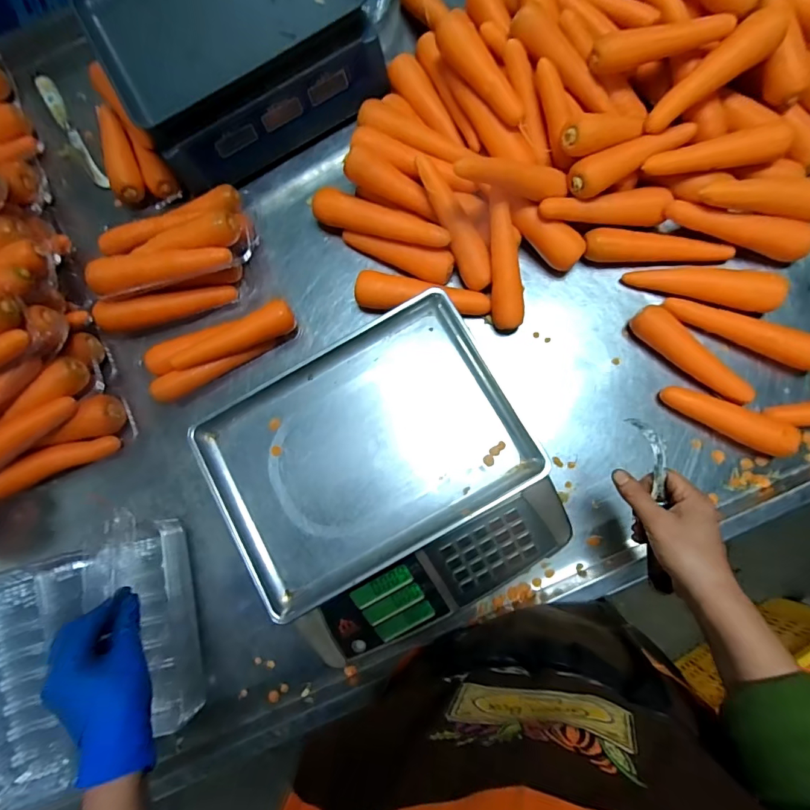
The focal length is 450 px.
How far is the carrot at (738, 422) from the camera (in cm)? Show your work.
Opposite edges: (659, 392), (798, 449)
Actual span ≈ 19.0 cm
Span in the image = √((798 - 659)² + (449 - 392)²) = 150 px
Distance from the camera = focal length · actual span / span in the image = 450 · 19.0 / 150 = 57.0 cm
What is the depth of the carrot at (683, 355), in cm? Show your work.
Opposite edges: (637, 312), (751, 403)
Actual span ≈ 18.9 cm
Span in the image = √((751 - 637)² + (403 - 312)²) = 146 px
Distance from the camera = focal length · actual span / span in the image = 450 · 18.9 / 146 = 58.3 cm
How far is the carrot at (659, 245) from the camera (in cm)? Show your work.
Opposite edges: (585, 243), (734, 256)
Actual span ≈ 20.2 cm
Span in the image = √((734 - 585)² + (256 - 243)²) = 150 px
Distance from the camera = focal length · actual span / span in the image = 450 · 20.2 / 150 = 60.6 cm
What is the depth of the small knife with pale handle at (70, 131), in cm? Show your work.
Opposite edges: (39, 74), (102, 188)
Actual span ≈ 20.4 cm
Span in the image = √((102 - 39)² + (188 - 74)²) = 130 px
Distance from the camera = focal length · actual span / span in the image = 450 · 20.4 / 130 = 70.6 cm
